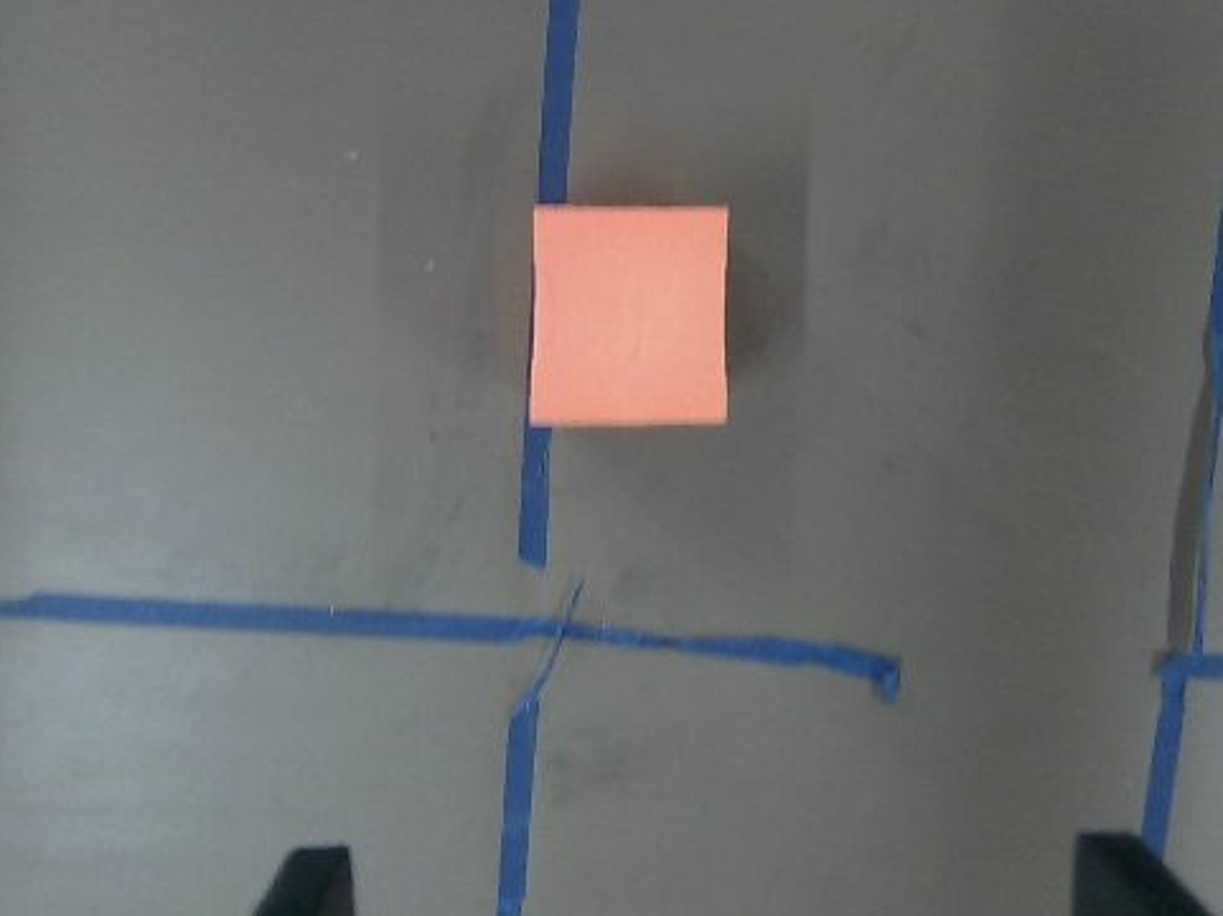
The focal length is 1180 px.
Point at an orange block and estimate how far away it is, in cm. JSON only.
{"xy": [626, 278], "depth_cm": 35.0}
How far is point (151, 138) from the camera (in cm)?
39.5
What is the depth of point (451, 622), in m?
0.421
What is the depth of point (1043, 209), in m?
0.408
